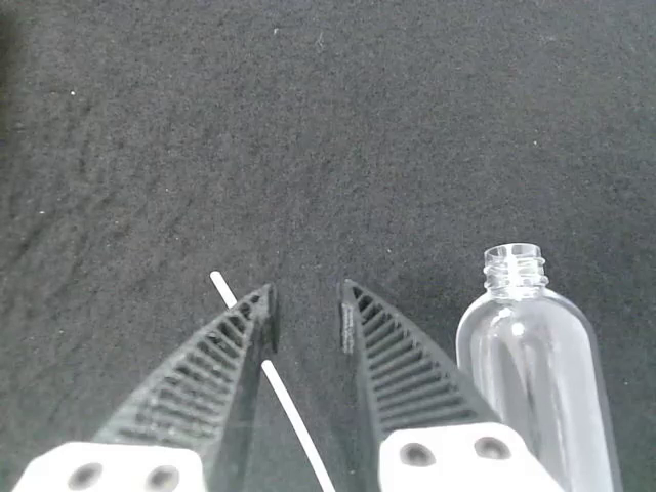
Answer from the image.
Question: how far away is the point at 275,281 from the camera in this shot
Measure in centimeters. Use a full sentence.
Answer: From the lens, the point at 275,281 is about 17.6 cm away.

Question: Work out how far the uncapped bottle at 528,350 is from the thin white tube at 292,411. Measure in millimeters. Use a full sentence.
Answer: Measured in 3D, the distance from the uncapped bottle at 528,350 to the thin white tube at 292,411 is 81 mm.

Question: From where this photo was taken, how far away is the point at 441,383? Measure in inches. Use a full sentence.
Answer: From the lens, the point at 441,383 is about 3.7 in away.

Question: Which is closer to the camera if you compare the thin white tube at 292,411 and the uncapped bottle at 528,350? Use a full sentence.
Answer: Depth-wise, of the thin white tube at 292,411 and the uncapped bottle at 528,350, the nearer is the uncapped bottle.

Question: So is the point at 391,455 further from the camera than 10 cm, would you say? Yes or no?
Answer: No.

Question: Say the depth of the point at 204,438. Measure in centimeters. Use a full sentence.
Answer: The point at 204,438 sits 8.3 cm from the camera.

